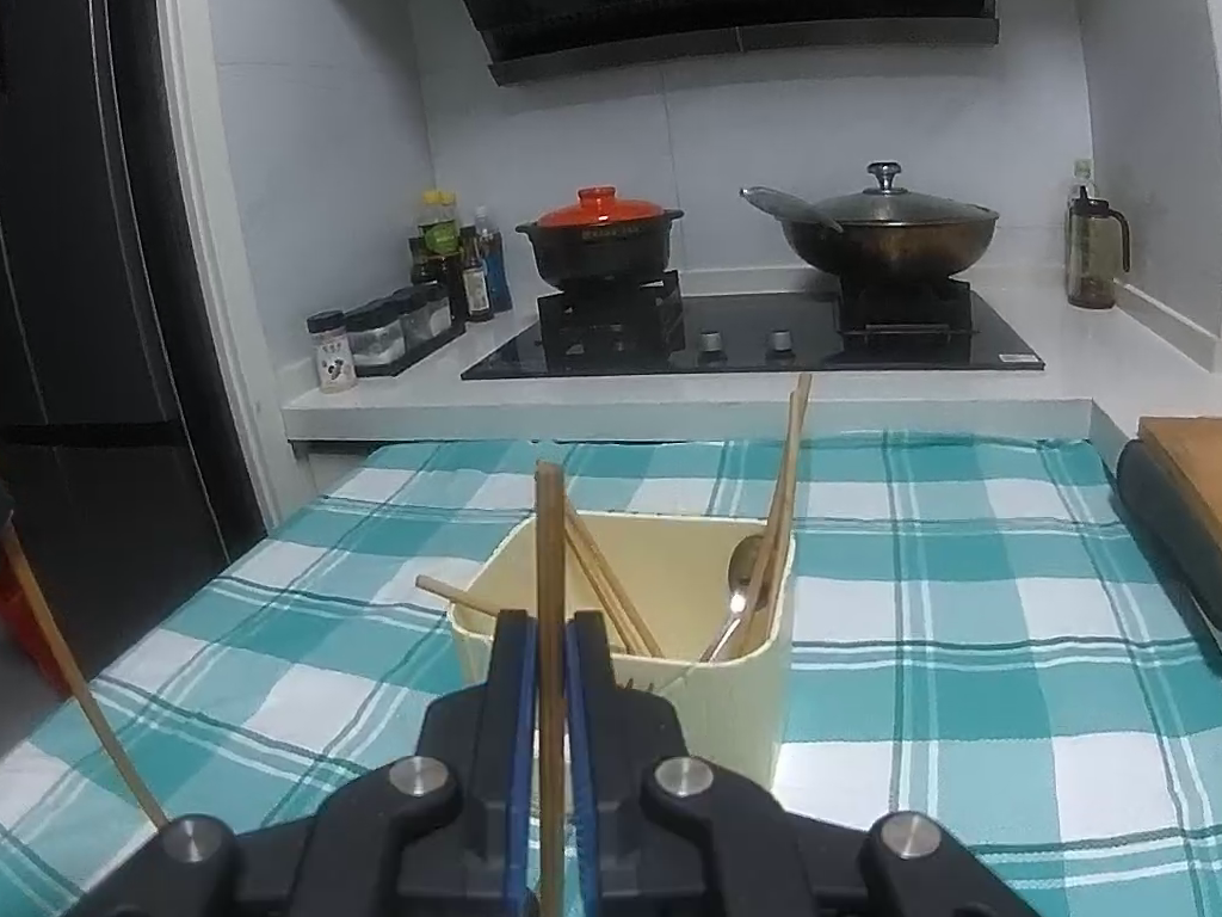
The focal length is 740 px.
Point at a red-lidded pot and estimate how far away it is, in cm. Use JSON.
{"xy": [606, 237], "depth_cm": 98.9}
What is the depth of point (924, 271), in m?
0.830
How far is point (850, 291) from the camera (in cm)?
92.6
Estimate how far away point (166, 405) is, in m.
1.004
